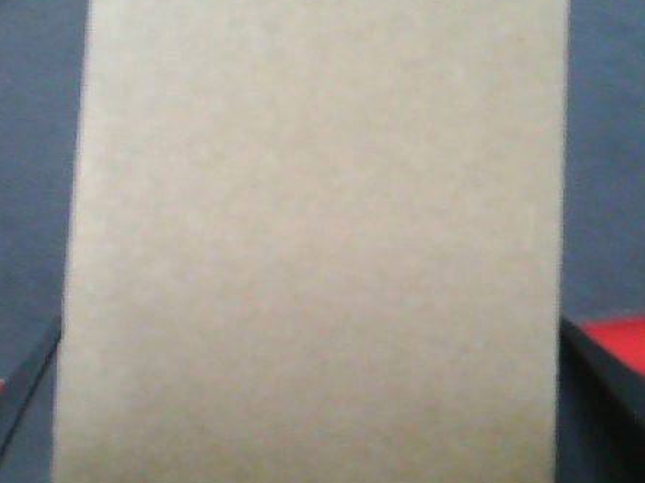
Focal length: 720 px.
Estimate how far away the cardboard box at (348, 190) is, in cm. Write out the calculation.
Physical size: about 5.5 cm
Opposite edges: (74, 182), (561, 197)
Apparent size = sqrt((561 - 74)^2 + (197 - 182)^2) = 487 px
Distance = focal length * physical size / apparent size = 720 * 5.5 / 487 = 8.1 cm
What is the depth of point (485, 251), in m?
0.08
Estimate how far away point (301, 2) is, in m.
0.08
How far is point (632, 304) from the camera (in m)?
0.41
